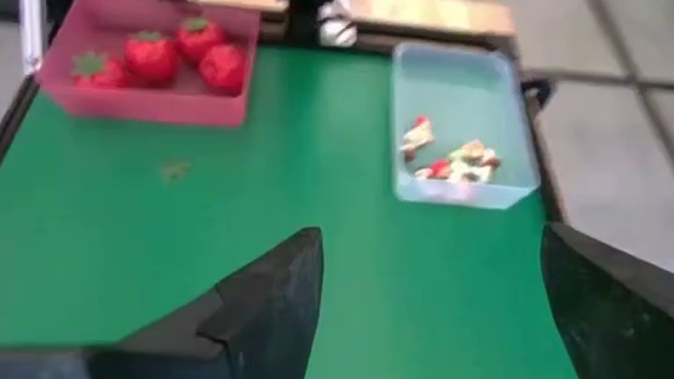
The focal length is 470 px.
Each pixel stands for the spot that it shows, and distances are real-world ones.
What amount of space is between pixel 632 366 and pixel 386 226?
22.55 inches

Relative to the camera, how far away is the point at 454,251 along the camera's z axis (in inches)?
24.89

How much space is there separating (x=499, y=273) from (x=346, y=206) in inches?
8.90

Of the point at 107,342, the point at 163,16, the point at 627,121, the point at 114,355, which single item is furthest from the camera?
the point at 627,121

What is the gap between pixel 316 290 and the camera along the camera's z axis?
0.103m

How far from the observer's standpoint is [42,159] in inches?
25.35

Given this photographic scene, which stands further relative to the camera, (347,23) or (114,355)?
(347,23)

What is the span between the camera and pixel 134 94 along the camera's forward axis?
635 mm

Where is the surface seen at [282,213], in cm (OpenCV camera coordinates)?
(-7.0, 3.2, 63.5)

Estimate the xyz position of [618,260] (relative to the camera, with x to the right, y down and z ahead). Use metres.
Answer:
(0.051, 0.013, 0.081)

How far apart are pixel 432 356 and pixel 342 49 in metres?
0.517

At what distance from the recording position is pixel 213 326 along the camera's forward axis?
6.5 cm

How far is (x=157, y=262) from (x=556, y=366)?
502 mm

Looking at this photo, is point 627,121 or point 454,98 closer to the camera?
point 454,98

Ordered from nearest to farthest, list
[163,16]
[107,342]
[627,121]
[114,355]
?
1. [114,355]
2. [107,342]
3. [163,16]
4. [627,121]

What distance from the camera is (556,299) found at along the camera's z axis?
0.094m

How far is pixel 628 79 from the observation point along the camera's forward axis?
2.160 meters

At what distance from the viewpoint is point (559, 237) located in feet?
0.307

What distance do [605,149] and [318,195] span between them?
1715 millimetres

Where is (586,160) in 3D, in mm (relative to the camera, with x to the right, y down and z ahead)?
(1033, -119, 1850)

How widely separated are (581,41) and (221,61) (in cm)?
219.2

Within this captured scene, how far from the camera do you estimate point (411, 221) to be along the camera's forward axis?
2.131 ft

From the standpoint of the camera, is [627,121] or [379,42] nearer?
[379,42]
